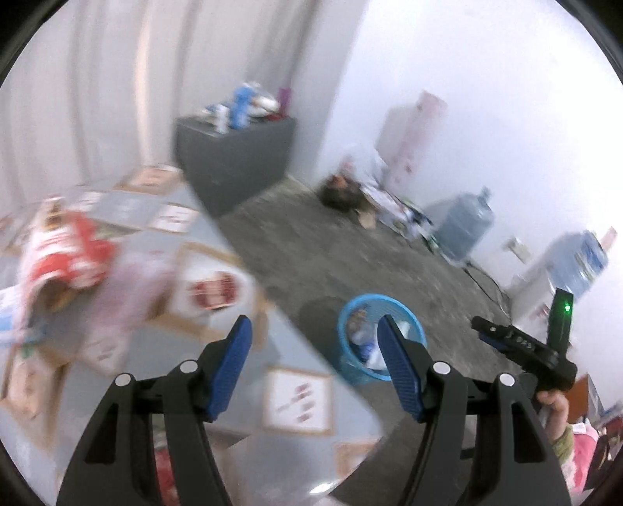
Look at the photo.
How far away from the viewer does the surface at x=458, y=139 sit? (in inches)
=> 44.1
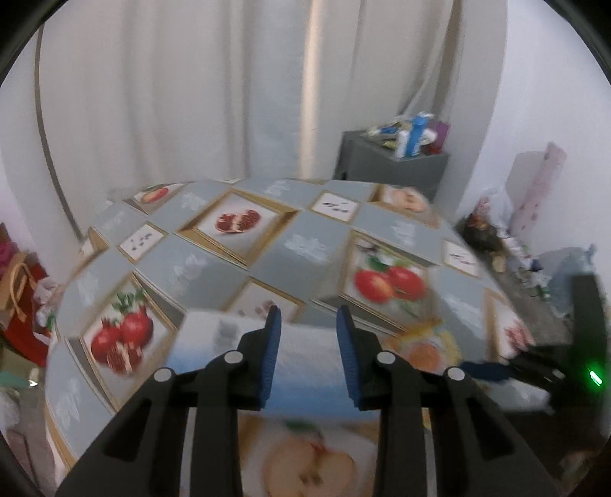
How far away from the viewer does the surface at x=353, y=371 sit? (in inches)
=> 3.0
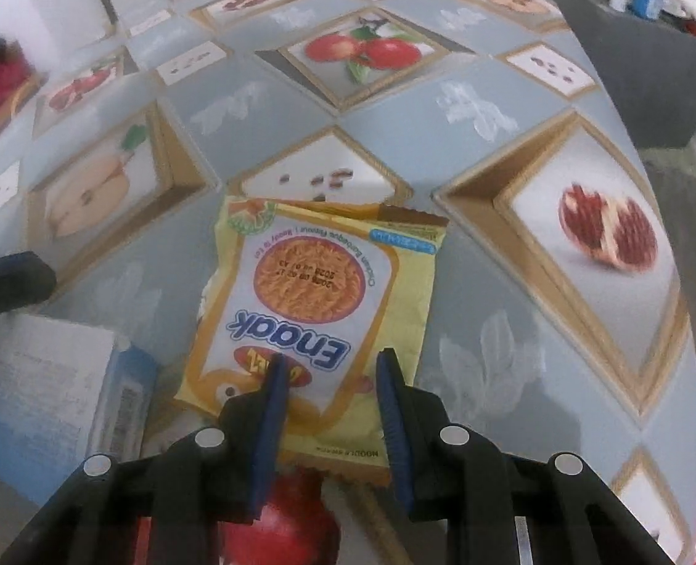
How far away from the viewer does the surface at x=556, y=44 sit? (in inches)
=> 8.5
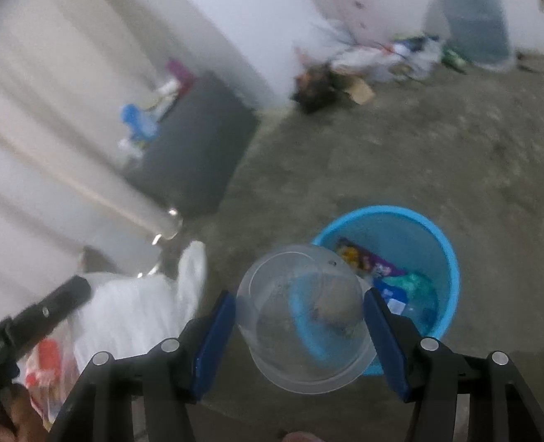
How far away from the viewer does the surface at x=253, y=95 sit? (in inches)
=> 40.1
